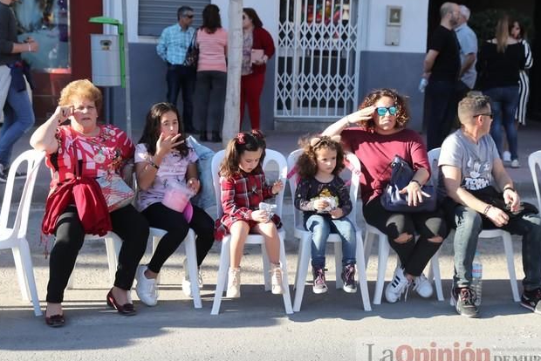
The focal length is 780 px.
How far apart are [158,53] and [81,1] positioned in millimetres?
1316

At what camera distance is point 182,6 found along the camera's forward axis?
983 cm

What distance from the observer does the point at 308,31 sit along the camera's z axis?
34.6 ft

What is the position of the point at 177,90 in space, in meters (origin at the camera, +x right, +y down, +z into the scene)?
(-1.17, -1.14, 9.86)

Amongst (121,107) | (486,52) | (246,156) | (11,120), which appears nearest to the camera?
(246,156)

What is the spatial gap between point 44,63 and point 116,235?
6.65m

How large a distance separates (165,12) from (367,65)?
2.81m

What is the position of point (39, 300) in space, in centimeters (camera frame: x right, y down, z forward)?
(-136, 71, 463)

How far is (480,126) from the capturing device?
4796 millimetres

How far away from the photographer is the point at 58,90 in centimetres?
1052

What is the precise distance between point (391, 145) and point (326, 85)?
6005mm

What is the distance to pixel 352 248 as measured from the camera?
455cm

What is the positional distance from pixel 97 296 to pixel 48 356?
0.91 m

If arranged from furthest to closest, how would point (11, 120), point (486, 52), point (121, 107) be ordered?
point (121, 107) > point (486, 52) > point (11, 120)

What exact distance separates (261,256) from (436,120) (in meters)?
3.37

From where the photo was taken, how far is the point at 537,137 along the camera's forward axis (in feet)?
37.2

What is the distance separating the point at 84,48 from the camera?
33.9ft

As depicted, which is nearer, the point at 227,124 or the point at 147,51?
the point at 227,124

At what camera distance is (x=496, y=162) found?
494 centimetres

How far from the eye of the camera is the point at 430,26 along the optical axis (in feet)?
43.8

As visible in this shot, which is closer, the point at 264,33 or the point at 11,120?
the point at 11,120

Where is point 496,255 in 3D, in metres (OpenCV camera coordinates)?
(1.69, 0.57, 5.84)
